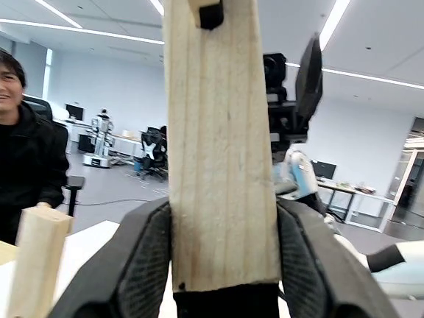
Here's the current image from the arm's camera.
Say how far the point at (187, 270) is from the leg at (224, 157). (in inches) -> 1.7in
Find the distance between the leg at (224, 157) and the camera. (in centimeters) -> About 8.6cm from the camera.
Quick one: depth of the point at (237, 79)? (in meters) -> Maybe 0.093m.
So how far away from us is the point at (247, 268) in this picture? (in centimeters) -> It's roughly 7.7cm from the lens.
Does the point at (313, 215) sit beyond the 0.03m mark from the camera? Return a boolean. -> True
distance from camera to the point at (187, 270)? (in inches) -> Depth: 3.1in.
